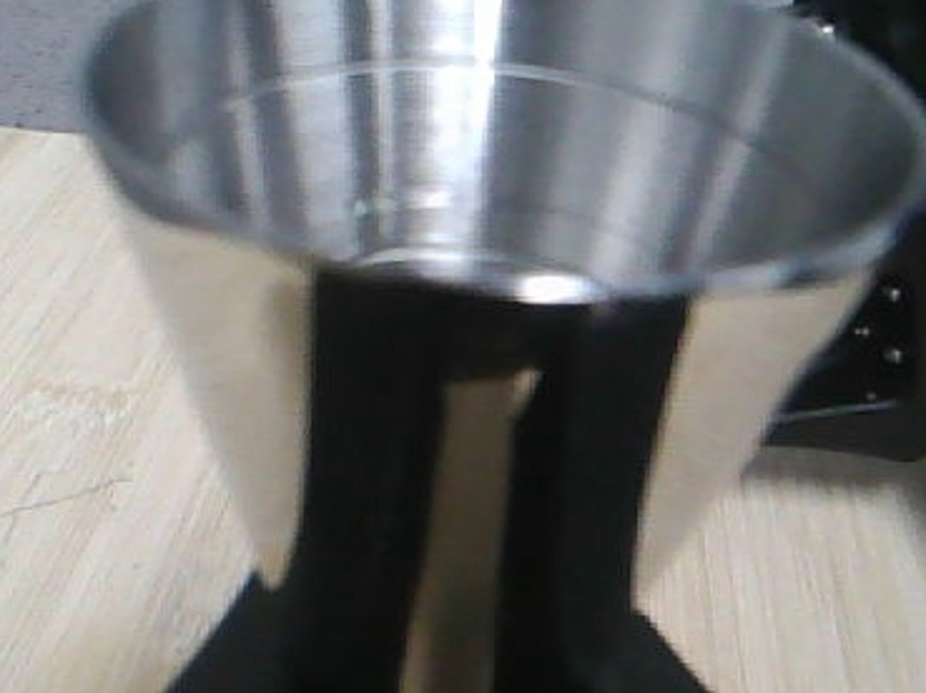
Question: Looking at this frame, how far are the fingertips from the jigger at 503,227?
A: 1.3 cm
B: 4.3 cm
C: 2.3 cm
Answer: B: 4.3 cm

